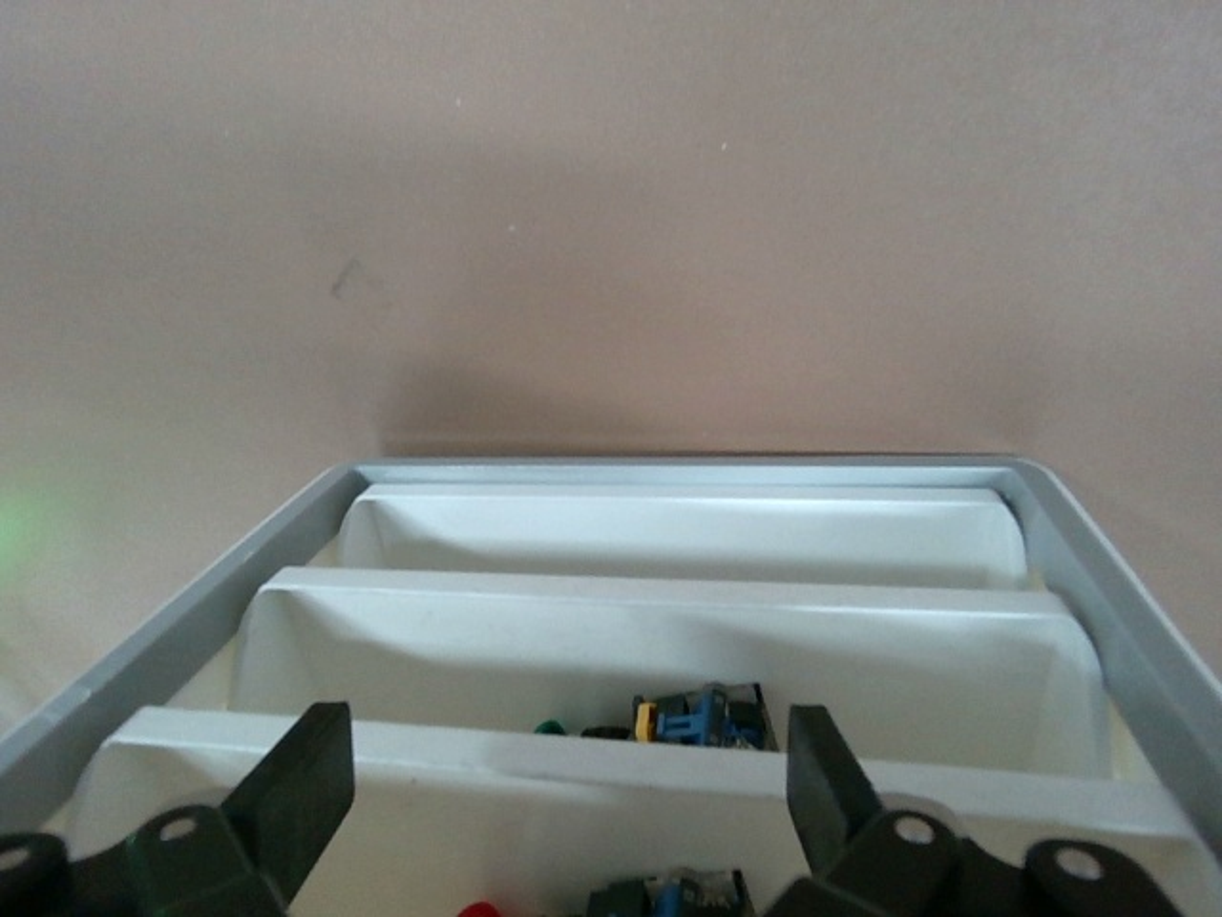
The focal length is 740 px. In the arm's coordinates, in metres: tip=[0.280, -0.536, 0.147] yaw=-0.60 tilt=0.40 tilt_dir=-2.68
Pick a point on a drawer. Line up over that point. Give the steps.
Drawer: pixel (674, 606)
Spot straight below the gripper: (661, 474)
Error right in the picture ≈ 0.015 m
Error up in the picture ≈ -0.007 m
Picture right, in the arm's axes = (cos(yaw), sin(yaw)) = (cos(-0.60), sin(-0.60)) = (0.825, -0.565)
Picture up, in the arm's axes = (-sin(yaw), cos(yaw)) = (0.565, 0.825)
Move = error right * picture right + error up * picture up = 0.015 * (0.825, -0.565) + (-0.007) * (0.565, 0.825) = (0.008, -0.014) m
New position = tip + move = (0.280, -0.536) + (0.008, -0.014) = (0.288, -0.550) m
Length of the move = sqrt(0.008^2 + (-0.014)^2) = 0.016 m
Lined up to begin with (within 0.02 m)? 0.016 < 0.02, so yes
